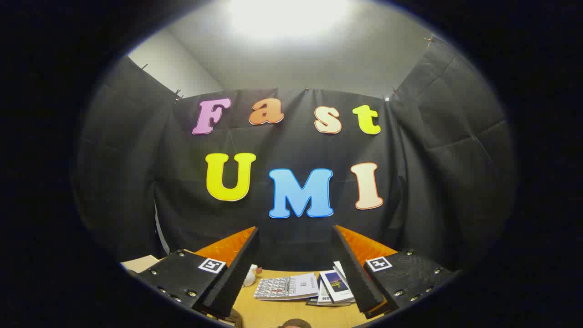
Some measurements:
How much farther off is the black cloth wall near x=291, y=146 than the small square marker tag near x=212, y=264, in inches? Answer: 31.5
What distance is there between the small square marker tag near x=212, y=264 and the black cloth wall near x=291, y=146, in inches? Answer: 32.7
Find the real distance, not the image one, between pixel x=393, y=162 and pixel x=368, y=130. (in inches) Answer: 12.1
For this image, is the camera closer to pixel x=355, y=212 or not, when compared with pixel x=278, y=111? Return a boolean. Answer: True
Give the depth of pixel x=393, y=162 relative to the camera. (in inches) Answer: 33.1
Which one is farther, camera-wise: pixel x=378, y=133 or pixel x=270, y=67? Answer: pixel x=270, y=67
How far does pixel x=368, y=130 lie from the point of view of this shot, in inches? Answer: 36.2
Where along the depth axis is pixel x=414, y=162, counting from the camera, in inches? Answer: 29.4
